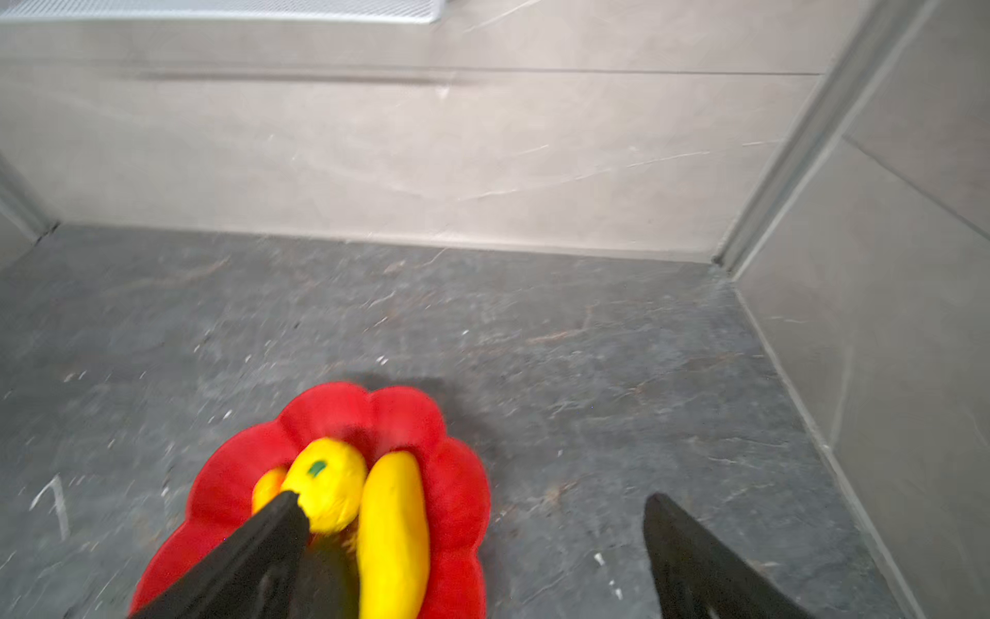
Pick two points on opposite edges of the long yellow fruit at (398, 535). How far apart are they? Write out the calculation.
Physical size ≈ 5.3 cm
Edge pixels: (358, 535), (428, 535)
Apparent size = 428 - 358 = 70 px
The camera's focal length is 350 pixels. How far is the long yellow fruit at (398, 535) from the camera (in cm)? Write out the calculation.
Distance from the camera = focal length · physical size / apparent size = 350 · 5.3 / 70 = 26.5 cm
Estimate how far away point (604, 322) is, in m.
0.46
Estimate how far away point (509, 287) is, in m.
0.50
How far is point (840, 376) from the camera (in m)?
0.39
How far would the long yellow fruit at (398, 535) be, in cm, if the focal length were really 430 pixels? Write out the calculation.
Distance from the camera = focal length · physical size / apparent size = 430 · 5.3 / 70 = 32.6 cm
